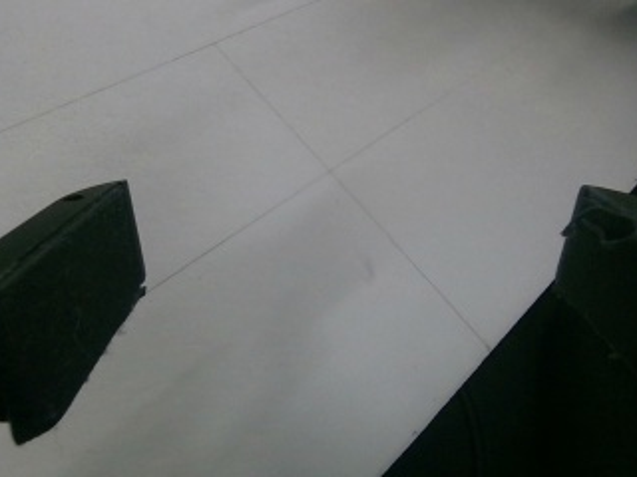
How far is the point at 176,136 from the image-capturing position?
196 mm

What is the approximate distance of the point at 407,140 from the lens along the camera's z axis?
0.734ft

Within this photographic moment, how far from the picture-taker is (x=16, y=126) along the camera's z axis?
0.595 feet

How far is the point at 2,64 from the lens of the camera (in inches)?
7.54

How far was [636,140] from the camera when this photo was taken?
0.264 m

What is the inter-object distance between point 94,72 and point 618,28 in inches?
13.68

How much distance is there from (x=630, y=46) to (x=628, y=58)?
0.014 metres

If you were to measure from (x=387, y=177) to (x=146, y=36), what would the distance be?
0.139m

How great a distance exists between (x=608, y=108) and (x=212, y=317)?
273 mm

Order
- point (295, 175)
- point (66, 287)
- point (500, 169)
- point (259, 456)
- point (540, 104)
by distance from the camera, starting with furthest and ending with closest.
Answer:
point (540, 104)
point (500, 169)
point (295, 175)
point (259, 456)
point (66, 287)

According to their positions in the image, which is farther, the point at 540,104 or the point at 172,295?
the point at 540,104

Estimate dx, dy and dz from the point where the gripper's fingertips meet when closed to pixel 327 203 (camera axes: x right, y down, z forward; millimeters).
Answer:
(-1, -11, 91)

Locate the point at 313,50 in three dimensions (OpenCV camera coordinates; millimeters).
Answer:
(-3, -102, 235)

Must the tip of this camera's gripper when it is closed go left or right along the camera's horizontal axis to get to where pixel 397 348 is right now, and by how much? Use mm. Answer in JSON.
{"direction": "right", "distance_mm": 27}

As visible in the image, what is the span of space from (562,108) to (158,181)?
0.776 ft

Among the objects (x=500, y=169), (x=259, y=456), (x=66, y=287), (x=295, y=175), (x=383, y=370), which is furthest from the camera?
(x=500, y=169)

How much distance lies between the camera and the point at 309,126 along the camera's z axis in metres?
0.214

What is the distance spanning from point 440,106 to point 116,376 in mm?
204

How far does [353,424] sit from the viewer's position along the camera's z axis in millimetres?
162

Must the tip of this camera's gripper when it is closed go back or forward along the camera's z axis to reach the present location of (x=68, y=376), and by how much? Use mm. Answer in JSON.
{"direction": "back", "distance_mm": 40}

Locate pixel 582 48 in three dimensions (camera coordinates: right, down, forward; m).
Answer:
(0.179, -0.129, 0.290)

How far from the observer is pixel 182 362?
15.8 centimetres

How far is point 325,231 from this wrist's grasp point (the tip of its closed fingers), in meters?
0.085

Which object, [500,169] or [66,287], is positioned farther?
[500,169]

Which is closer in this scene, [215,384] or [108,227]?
[108,227]

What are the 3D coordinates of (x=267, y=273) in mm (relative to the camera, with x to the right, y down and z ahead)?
(-21, 14, 179)

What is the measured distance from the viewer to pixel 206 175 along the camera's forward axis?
0.626 feet
